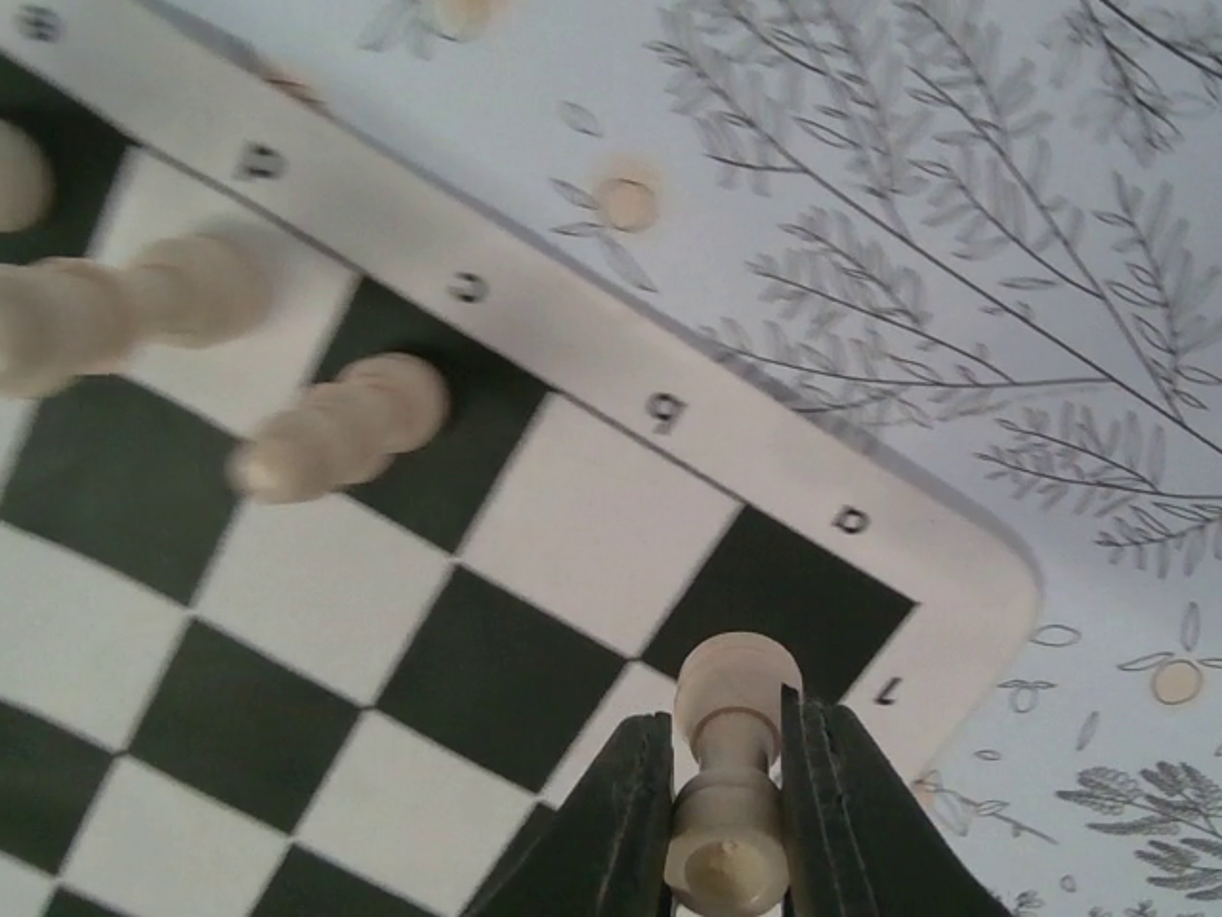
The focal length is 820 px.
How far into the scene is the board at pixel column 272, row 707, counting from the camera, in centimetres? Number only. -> 15.7
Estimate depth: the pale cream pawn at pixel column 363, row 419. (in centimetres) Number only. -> 11.4
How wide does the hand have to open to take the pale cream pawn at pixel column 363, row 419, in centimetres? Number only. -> 1.4
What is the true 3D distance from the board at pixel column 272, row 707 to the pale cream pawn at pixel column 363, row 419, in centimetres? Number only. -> 7.7
